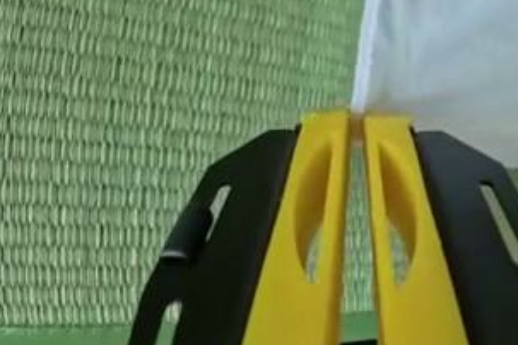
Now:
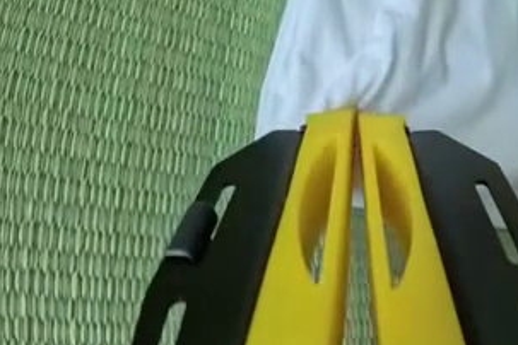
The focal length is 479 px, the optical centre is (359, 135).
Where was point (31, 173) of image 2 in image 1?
[138, 145]
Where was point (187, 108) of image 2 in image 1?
[273, 79]
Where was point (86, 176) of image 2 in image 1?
[186, 145]
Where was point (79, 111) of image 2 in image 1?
[178, 89]
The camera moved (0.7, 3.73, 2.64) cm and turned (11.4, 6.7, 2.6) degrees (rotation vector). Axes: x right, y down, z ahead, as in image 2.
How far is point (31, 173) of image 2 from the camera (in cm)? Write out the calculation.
In image 1: (138, 145)
Lens distortion: too large to triangulate
Estimated depth ≈ 17.8 cm
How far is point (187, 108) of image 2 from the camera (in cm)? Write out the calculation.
In image 1: (273, 79)
Lens distortion: too large to triangulate
Estimated depth ≈ 23.1 cm
